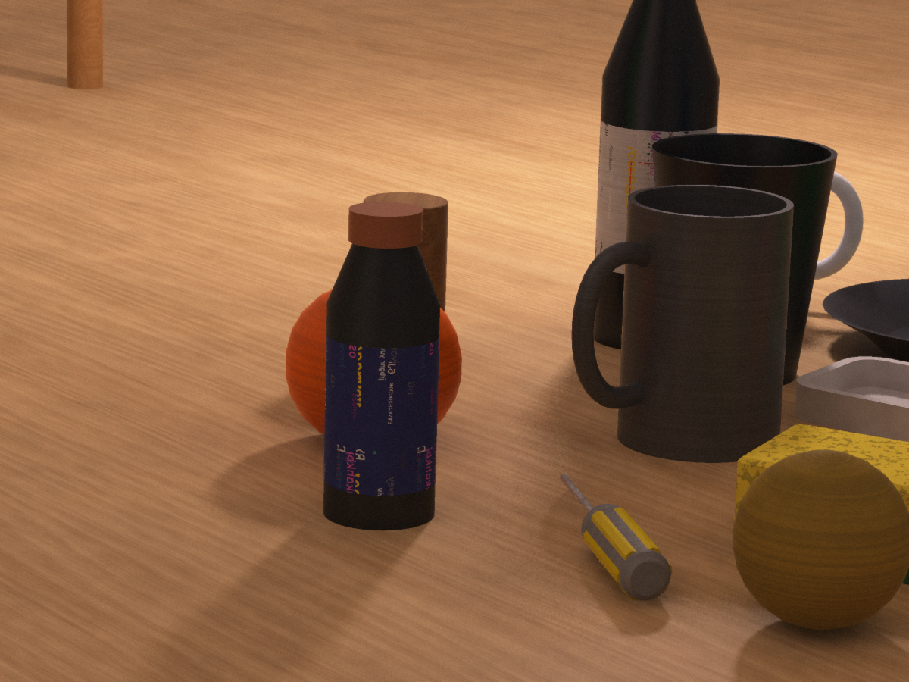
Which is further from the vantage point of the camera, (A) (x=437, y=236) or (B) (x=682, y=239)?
(A) (x=437, y=236)

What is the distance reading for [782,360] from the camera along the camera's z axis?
4.147ft

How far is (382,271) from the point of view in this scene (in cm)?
112.5

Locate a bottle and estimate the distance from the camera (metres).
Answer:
(382,375), 1.128 metres

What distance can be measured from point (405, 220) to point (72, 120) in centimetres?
96.8

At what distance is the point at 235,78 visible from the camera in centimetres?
225.9

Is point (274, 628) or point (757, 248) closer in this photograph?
point (274, 628)

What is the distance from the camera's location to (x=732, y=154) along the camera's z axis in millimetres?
1419

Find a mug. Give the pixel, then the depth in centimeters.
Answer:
(695,321), 123.6 centimeters

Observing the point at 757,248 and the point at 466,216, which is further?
the point at 466,216

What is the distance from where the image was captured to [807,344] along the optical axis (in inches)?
57.67

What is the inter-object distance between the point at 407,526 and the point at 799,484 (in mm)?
195

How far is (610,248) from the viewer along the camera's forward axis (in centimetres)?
123.2

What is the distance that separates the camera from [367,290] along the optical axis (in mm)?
1125

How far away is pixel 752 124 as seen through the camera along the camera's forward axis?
211.5cm

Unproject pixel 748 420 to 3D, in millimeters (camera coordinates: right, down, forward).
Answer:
(131, 35, 1251)

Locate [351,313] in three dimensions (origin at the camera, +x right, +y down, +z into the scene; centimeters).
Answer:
(-4.2, -1.1, 112.6)

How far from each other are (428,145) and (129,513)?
86.8 cm

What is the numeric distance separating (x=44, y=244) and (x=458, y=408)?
41.1 centimetres
